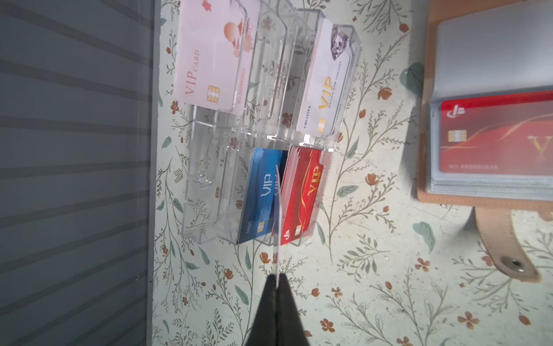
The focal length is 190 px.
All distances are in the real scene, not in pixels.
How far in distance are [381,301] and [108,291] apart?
463mm

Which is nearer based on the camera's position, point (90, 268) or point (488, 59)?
point (488, 59)

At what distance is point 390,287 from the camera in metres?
0.20

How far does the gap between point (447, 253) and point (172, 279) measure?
40.8cm

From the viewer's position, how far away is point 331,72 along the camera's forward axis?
17.4 cm

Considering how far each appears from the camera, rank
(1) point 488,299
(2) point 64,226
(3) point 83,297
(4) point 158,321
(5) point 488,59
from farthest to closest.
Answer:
(4) point 158,321 → (3) point 83,297 → (2) point 64,226 → (1) point 488,299 → (5) point 488,59

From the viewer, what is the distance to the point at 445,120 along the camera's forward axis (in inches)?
6.03

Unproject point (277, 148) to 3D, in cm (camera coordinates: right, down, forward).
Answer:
(0.1, -2.2, 18.5)

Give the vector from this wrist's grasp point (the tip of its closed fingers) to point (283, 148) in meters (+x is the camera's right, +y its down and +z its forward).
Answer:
(0.008, -0.073, 0.092)

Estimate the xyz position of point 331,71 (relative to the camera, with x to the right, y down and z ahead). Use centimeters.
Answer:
(4.9, -8.5, 17.3)

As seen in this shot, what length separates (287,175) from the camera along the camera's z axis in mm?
178

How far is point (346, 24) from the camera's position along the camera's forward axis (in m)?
0.19

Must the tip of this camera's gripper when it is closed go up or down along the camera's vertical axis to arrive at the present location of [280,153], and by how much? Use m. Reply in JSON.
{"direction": "up", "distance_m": 0.069}

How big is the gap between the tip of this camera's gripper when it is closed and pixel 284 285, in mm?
15

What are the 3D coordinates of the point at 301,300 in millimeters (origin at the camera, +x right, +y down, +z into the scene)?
(31, 152, 247)

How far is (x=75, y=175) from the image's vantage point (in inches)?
11.30

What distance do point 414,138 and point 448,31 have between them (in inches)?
3.03

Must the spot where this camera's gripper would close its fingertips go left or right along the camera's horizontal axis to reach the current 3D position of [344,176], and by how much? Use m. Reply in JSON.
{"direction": "right", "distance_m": 0.073}

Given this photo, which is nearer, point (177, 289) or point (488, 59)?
point (488, 59)

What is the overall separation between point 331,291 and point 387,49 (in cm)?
24.5

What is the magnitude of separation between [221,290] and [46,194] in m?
0.27

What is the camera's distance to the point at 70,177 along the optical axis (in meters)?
0.28

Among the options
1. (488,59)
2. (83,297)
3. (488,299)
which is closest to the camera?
(488,59)

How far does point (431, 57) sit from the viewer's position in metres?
0.16

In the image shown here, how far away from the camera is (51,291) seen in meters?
0.29

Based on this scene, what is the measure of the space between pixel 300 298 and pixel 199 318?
8.23 inches
